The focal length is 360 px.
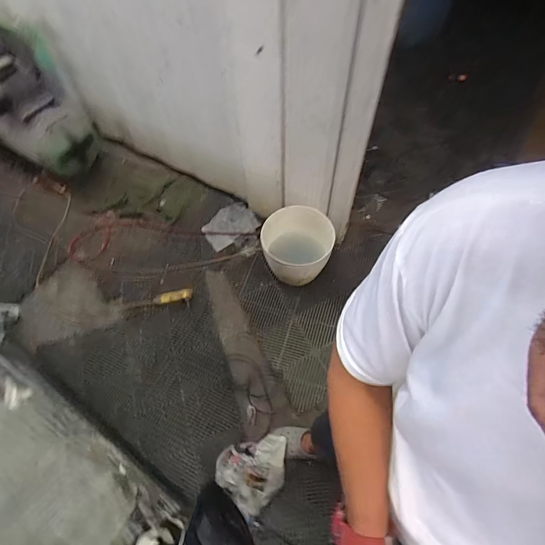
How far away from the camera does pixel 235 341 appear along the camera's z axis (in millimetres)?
1648

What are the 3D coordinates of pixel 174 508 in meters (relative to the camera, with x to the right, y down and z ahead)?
(-0.205, 0.494, 0.753)

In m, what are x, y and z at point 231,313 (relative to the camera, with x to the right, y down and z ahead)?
(-0.195, 0.193, 1.711)

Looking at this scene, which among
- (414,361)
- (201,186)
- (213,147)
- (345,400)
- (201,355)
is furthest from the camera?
(201,186)

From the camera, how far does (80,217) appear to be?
1.97 metres

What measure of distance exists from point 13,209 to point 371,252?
1941mm

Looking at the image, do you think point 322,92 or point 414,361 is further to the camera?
point 322,92

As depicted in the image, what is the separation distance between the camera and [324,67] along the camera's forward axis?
1069 millimetres

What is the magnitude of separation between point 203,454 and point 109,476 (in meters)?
0.84

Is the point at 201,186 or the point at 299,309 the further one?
the point at 201,186

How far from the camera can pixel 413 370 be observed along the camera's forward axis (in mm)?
320

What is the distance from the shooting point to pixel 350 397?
0.46m

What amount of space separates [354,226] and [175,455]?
1.32m

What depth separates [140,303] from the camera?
1719 mm

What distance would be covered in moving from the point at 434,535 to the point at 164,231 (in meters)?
1.82

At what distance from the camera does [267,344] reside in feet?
5.35

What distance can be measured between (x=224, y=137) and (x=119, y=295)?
932 millimetres

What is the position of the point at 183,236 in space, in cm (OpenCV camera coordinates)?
(-49.1, -20.0, 198.6)

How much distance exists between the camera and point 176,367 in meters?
1.57

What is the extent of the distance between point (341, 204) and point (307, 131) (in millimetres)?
555

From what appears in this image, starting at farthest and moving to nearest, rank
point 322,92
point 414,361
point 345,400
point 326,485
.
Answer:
point 326,485 > point 322,92 > point 345,400 > point 414,361

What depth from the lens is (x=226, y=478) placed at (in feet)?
4.37

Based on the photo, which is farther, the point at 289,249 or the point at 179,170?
the point at 179,170
